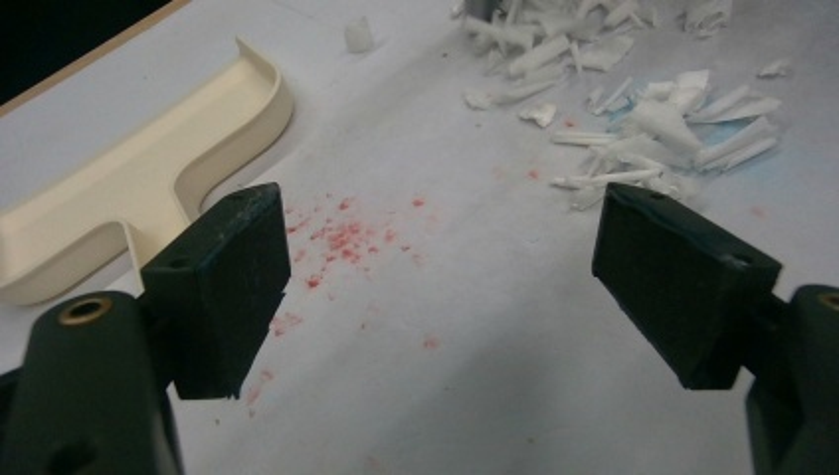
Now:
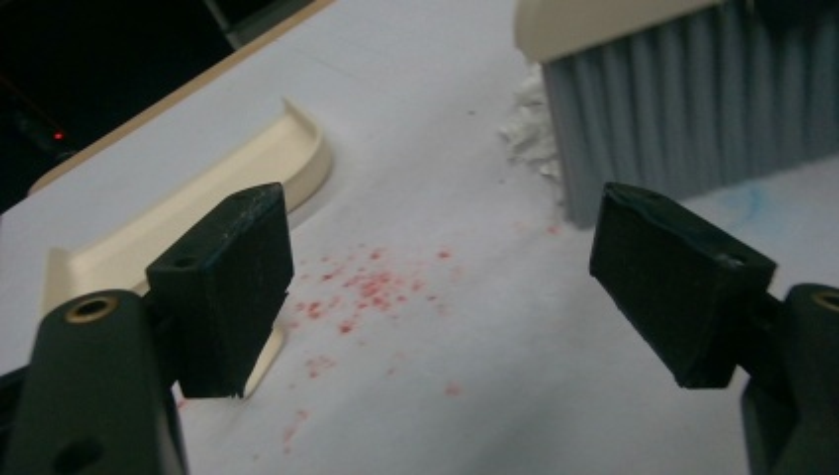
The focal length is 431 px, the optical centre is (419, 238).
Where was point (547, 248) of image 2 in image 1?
[528, 193]
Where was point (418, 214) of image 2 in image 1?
[389, 161]
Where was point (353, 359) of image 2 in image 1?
[322, 314]
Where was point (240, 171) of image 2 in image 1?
[190, 119]
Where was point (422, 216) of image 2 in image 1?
[394, 163]
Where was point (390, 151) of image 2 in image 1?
[358, 96]
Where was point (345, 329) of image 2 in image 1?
[312, 284]
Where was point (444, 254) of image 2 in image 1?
[418, 202]
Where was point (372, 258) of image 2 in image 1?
[341, 208]
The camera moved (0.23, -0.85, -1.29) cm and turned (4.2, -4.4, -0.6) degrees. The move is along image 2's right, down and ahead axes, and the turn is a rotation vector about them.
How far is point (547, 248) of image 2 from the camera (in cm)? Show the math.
In image 1: (528, 193)
Lens distortion: small
Without the rotation = (528, 193) rotated by (-4.2, 4.4, 0.6) degrees = (564, 225)
Shift in y = 225 - 248 = -23 px
Pixels from centre = 225 - 238 = -13 px
Depth = (focal length * move down - pixels from centre * move ahead) / shift = (431 * (-0.85) - (-13) * (-1.29)) / (-23) = (-366.35 - 16.77) / (-23) = -383.12 / (-23) = 16.7 cm
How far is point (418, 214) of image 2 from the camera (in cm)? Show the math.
In image 1: (389, 161)
Lens distortion: small
Without the rotation = (389, 161) rotated by (-4.2, 4.4, 0.6) degrees = (423, 193)
Shift in y = 193 - 214 = -21 px
Pixels from centre = 193 - 238 = -45 px
Depth = (focal length * move down - pixels from centre * move ahead) / shift = (431 * (-0.85) - (-45) * (-1.29)) / (-21) = (-366.35 - 58.05) / (-21) = -424.4 / (-21) = 20.2 cm
